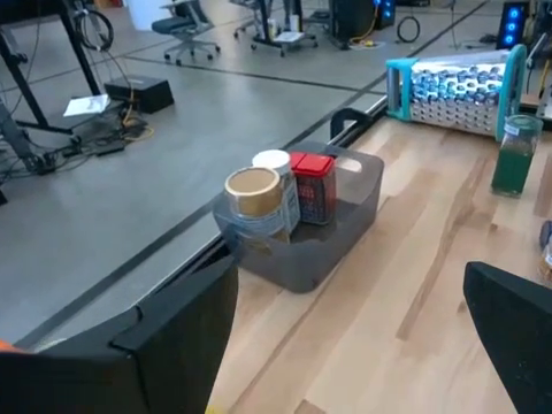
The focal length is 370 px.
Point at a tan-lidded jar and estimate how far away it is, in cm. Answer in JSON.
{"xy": [254, 198], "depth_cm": 35.9}
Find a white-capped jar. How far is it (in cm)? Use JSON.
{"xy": [273, 165], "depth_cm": 38.7}
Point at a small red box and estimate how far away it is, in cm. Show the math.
Position in the image: (314, 188)
Endpoints: (313, 154), (313, 223)
Span in the image = 223 - 154 = 69 px
Real span: about 8.0 cm
Distance from the camera = focal length * real span / span in the image = 370 * 8.0 / 69 = 42.9 cm
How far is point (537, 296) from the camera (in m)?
0.081
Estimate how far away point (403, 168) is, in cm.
50.1
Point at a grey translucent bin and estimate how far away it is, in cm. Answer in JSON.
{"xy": [314, 224], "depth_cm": 43.9}
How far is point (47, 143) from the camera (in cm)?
243.9
